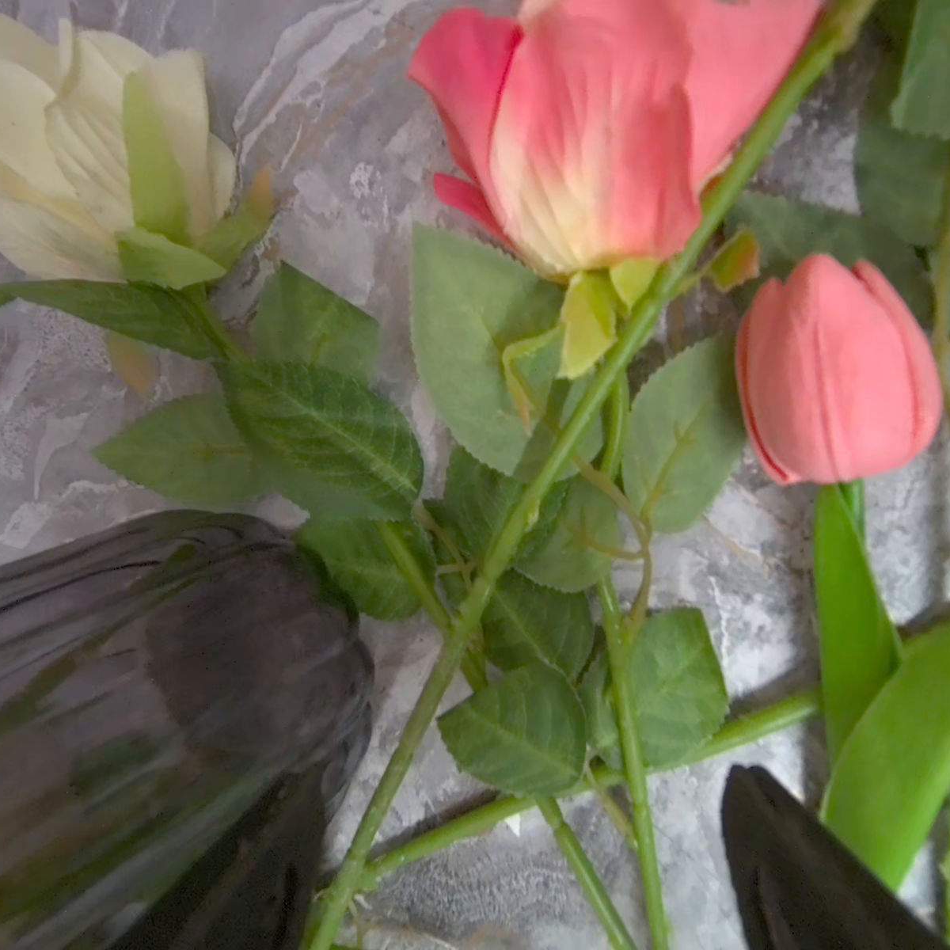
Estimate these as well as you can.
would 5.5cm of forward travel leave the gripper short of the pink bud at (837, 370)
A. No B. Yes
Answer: A
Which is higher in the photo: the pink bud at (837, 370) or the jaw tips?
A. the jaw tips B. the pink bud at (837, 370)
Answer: B
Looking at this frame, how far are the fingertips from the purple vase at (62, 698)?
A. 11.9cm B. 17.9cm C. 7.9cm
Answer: C
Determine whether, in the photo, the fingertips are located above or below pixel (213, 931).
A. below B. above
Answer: B
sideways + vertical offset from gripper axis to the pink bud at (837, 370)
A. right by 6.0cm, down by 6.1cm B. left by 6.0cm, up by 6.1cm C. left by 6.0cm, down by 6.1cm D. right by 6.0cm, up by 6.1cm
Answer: D
